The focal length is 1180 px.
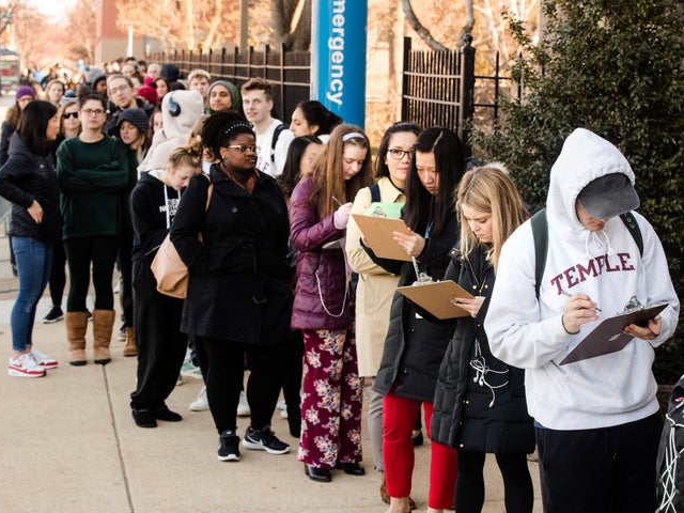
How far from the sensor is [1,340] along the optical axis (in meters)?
10.1

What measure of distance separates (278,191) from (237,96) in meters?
4.21

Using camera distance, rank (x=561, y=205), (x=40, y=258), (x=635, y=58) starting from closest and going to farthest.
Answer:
(x=561, y=205) < (x=635, y=58) < (x=40, y=258)

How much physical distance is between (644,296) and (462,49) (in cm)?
429

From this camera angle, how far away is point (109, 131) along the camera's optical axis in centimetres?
1006

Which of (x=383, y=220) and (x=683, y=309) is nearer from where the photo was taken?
(x=383, y=220)

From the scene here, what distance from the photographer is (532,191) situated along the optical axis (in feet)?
22.4

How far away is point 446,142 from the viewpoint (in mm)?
5404

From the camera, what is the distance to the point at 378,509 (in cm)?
601

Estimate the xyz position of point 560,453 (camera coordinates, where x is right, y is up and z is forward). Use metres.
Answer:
(0.75, -0.67, 4.02)

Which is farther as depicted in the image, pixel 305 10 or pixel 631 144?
pixel 305 10

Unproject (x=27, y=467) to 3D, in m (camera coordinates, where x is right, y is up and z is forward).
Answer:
(-1.80, -1.21, 6.72)

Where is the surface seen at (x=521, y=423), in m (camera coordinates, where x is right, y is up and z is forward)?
(0.71, -0.66, 4.64)

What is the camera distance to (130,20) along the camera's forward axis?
60555 millimetres

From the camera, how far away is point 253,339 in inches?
257

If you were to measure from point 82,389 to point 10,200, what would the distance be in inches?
61.1

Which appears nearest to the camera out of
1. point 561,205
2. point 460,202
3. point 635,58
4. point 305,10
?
point 561,205

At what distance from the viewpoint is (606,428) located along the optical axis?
3986 mm

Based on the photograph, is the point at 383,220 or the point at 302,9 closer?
the point at 383,220

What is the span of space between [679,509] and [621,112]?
351cm

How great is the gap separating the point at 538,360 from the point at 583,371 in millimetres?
159

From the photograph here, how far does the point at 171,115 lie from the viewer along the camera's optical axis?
879 centimetres

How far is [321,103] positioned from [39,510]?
13.0 ft
